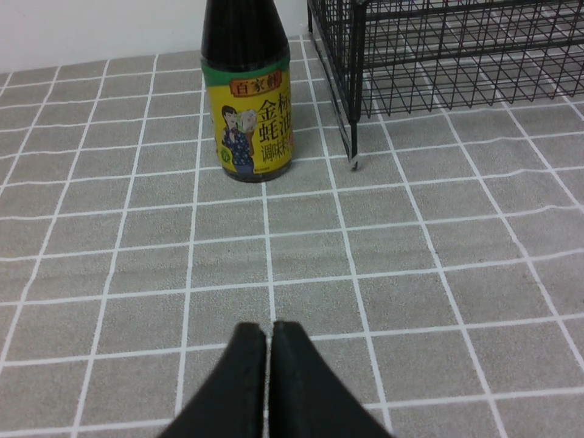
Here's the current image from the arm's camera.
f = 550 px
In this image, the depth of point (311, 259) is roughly 33 centimetres.
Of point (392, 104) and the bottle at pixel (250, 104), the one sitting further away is point (392, 104).
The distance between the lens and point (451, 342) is 29 centimetres.
